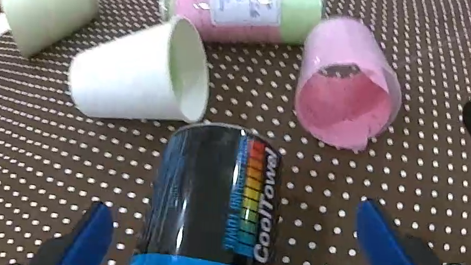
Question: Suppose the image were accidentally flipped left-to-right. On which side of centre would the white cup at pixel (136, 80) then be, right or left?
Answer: Right

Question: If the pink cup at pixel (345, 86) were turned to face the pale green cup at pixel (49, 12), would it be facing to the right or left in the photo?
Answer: Left

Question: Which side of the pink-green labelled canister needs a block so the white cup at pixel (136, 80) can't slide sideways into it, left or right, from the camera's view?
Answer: Left

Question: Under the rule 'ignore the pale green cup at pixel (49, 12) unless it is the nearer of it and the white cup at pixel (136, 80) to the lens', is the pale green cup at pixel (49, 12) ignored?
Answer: Yes

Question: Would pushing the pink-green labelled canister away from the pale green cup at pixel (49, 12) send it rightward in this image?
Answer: Yes

